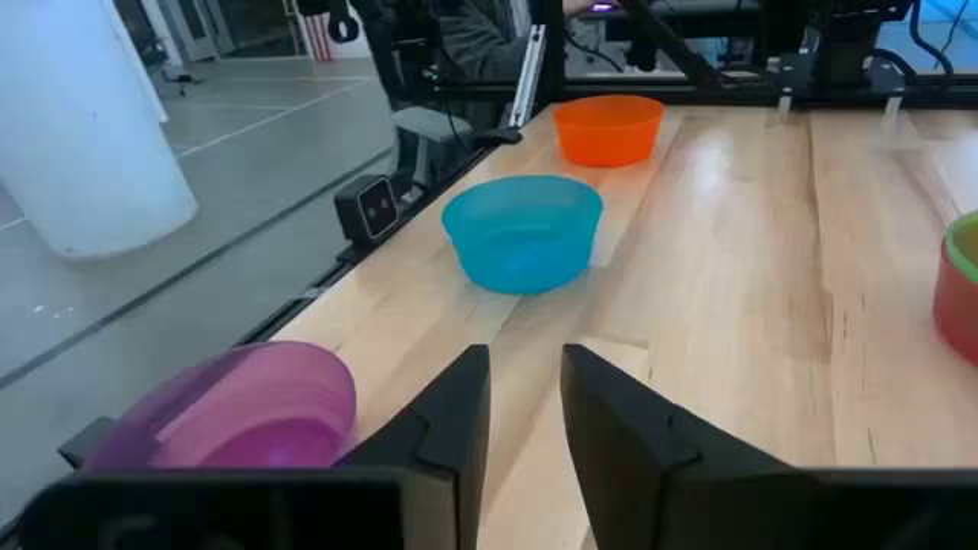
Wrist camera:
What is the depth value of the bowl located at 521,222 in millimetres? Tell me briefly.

Roughly 428 millimeters from the viewpoint.

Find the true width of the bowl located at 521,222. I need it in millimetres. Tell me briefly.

About 102 millimeters.

